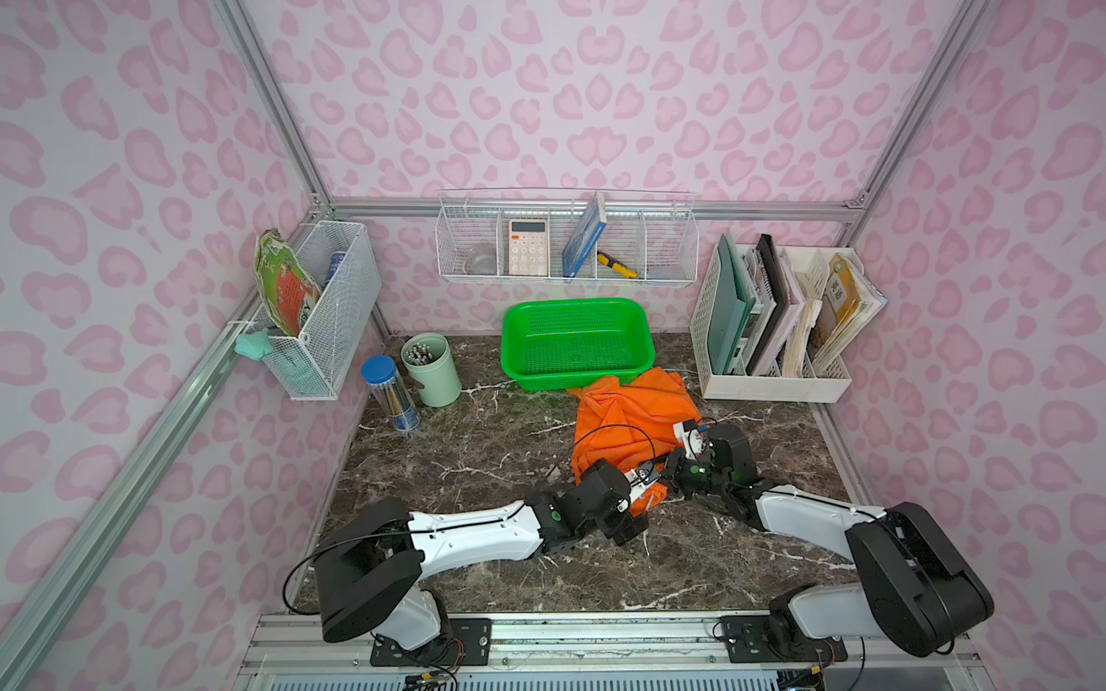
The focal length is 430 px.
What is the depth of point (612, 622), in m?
0.781
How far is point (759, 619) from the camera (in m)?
0.773
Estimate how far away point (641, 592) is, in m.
0.803
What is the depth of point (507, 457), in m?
0.985
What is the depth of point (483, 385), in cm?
111.8
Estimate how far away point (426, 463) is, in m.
0.981
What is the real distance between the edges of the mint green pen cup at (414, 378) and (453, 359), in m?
0.103
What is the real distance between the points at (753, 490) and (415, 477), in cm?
69.0
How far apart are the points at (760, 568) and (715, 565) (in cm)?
8.6
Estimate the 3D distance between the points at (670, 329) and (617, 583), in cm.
71.3
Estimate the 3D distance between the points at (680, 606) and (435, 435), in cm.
63.7
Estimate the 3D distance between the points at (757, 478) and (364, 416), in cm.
89.4
